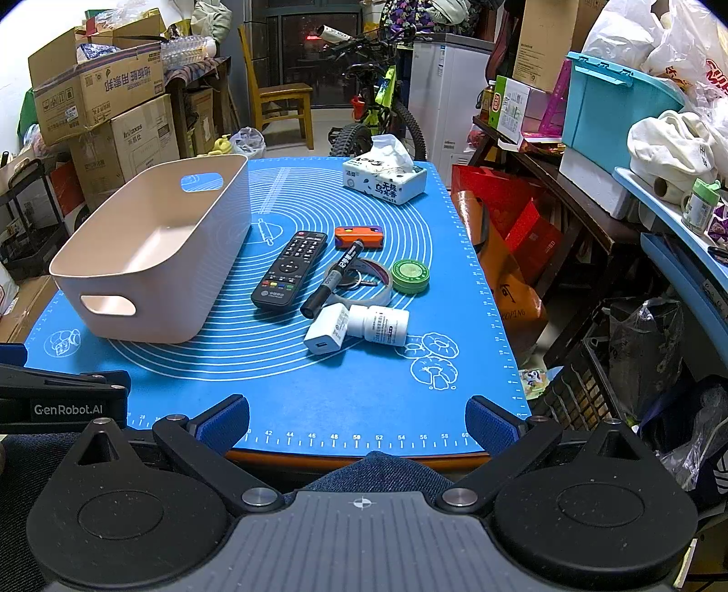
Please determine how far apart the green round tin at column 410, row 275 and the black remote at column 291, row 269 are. 5.8 in.
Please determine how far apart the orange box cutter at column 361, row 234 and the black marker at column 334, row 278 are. 4.7 in.
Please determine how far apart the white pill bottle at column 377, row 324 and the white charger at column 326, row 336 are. 2.0 in.
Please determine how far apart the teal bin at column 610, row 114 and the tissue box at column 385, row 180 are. 22.7 in.
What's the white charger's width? 1.5 in.
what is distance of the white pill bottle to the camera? 13.4 in.
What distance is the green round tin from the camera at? 16.3 in.
